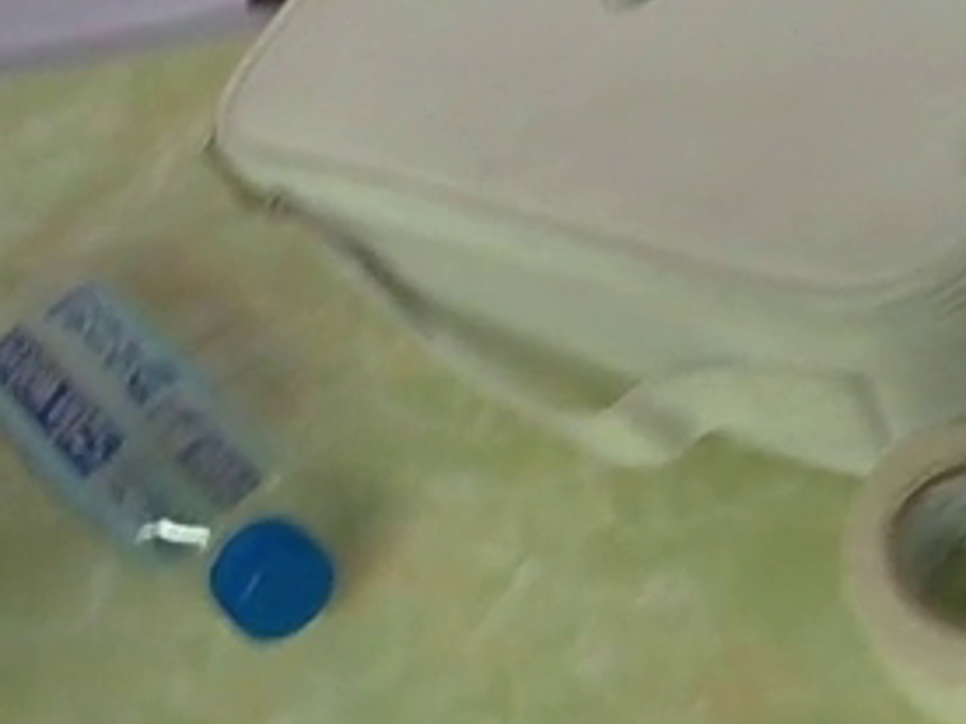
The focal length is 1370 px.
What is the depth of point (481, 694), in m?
0.372
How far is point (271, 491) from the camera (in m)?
0.441
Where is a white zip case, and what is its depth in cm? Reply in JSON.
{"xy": [740, 85], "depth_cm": 34.8}
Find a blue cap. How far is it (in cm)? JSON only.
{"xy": [274, 578], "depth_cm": 37.6}
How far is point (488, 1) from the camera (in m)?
0.402
